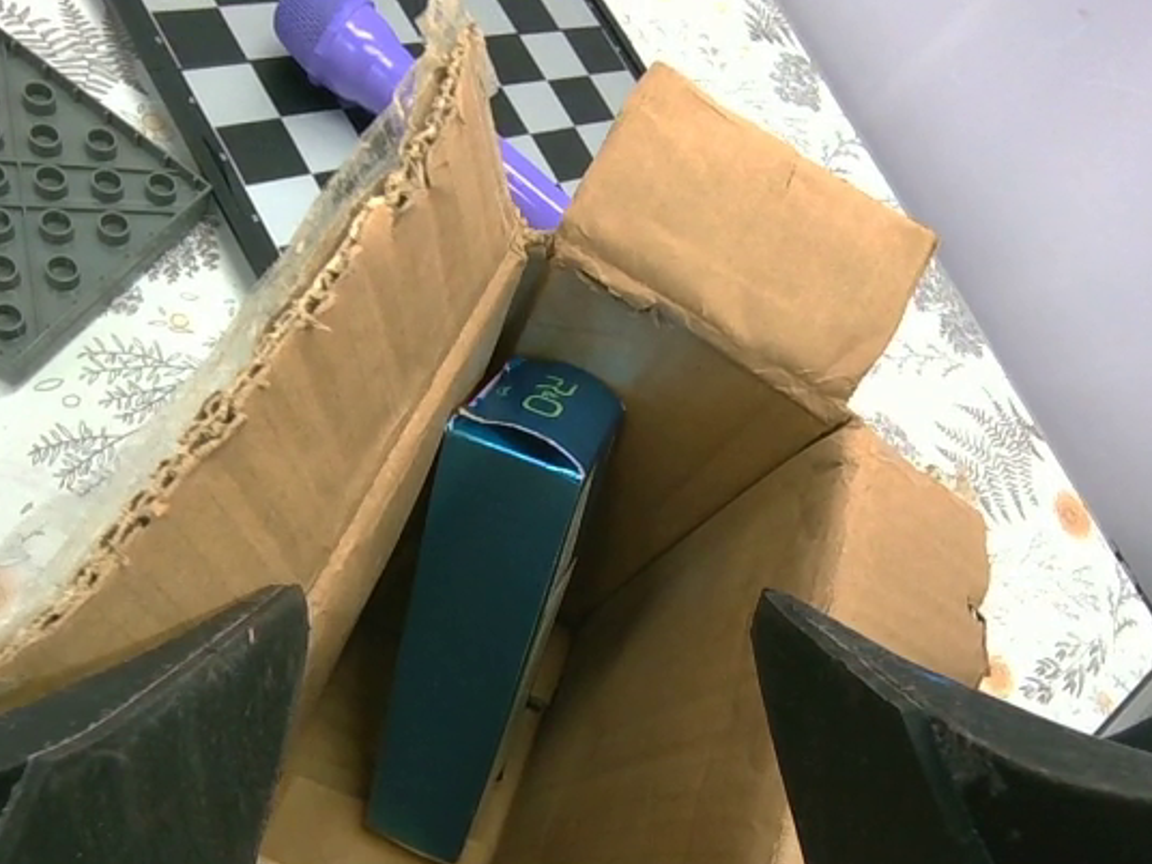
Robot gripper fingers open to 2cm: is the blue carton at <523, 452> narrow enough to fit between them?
nope

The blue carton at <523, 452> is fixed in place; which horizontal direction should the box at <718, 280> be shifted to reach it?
left

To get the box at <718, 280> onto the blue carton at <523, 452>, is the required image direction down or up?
down

